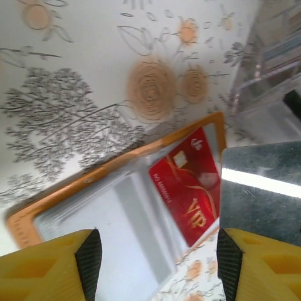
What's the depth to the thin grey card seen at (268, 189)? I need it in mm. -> About 136 millimetres.
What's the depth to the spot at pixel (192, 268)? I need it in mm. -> About 217 millimetres.
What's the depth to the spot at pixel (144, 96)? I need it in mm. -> About 163 millimetres.
